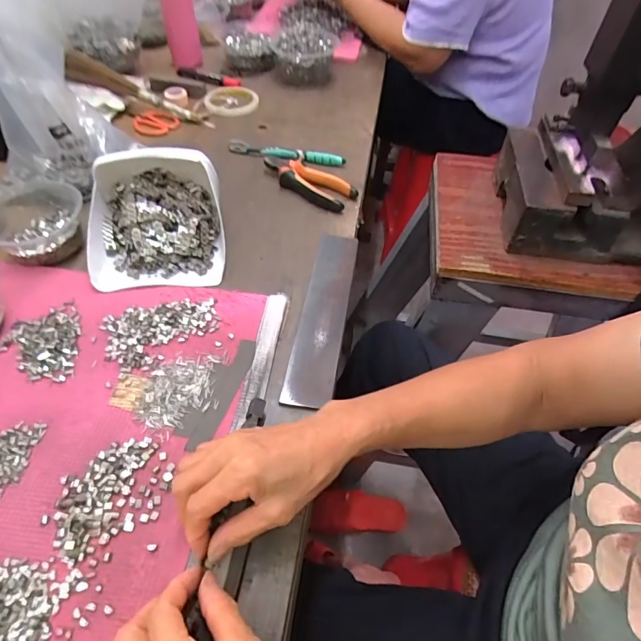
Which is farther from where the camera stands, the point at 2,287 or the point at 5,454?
the point at 2,287

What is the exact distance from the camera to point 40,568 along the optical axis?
31.5 centimetres

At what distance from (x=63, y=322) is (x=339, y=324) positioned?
28.9cm

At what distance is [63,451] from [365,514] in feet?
2.46

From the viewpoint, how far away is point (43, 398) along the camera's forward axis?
1.323ft

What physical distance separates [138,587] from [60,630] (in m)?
0.05

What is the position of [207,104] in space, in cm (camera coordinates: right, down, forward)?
(-20.4, -39.0, 79.0)

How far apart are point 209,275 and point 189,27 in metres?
0.63

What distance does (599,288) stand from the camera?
583 mm

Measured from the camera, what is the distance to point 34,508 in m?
0.34

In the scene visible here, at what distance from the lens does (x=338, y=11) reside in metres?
1.02

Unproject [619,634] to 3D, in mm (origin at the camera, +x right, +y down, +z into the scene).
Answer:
(166, 174, 242)

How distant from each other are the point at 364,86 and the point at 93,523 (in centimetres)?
87.0

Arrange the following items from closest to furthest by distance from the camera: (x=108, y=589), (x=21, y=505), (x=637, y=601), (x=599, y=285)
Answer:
(x=637, y=601)
(x=108, y=589)
(x=21, y=505)
(x=599, y=285)

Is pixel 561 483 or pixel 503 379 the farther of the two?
pixel 561 483

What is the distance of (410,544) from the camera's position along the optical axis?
1.01 meters

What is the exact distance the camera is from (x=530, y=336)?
1.16m

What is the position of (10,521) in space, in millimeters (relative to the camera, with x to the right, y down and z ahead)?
(-239, 155, 337)

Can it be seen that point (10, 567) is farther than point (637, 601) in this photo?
Yes

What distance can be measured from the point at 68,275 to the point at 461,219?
1.756 feet

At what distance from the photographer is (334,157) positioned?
67.4 cm

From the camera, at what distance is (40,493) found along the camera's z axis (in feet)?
1.15

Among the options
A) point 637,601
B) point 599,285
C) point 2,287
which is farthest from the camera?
point 599,285
